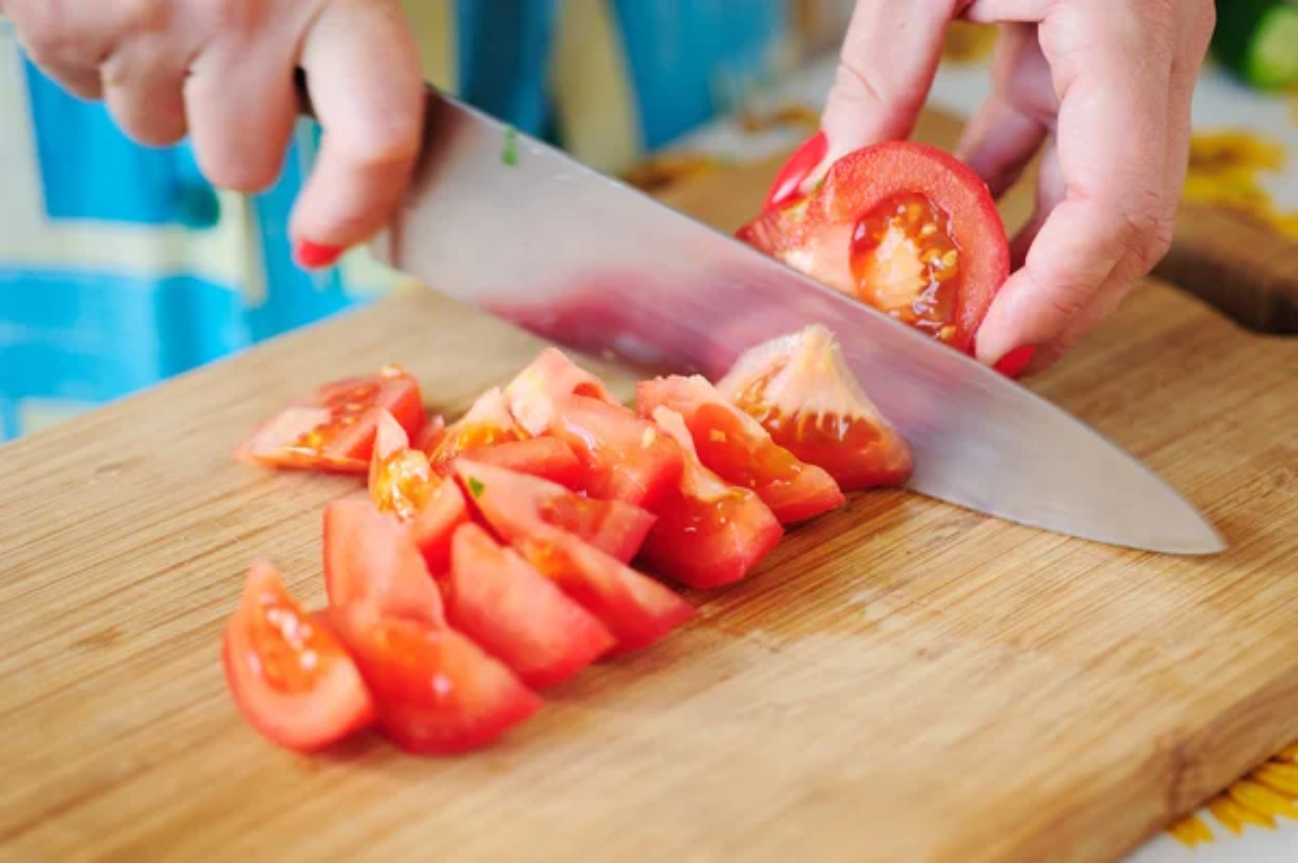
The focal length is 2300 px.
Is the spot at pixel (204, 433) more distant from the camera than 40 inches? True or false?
False
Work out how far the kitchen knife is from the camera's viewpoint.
~21.1 inches
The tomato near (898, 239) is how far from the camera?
~20.4 inches
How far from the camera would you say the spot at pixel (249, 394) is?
~21.8 inches
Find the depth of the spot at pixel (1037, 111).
~21.8 inches
